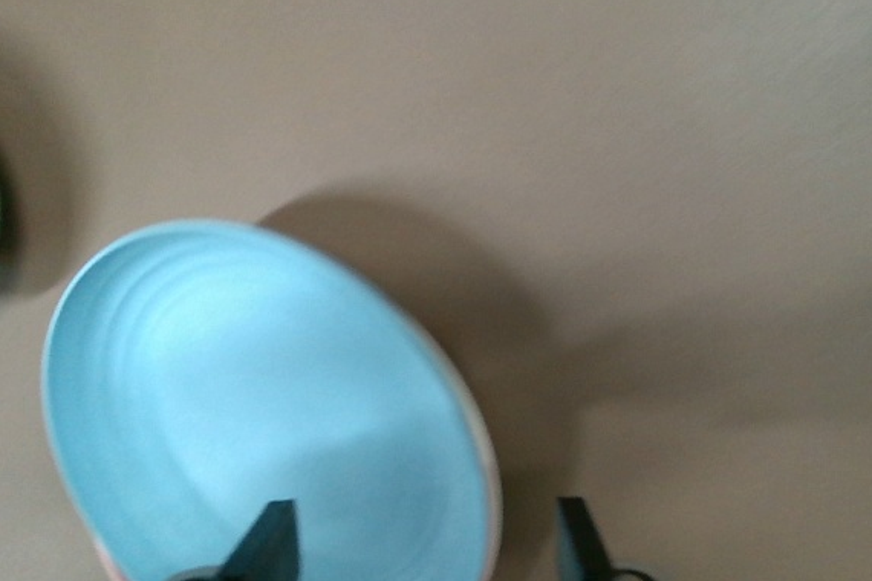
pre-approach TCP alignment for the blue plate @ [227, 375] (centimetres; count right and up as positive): -9.2, +1.7
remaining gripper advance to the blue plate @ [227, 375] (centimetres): 9.4
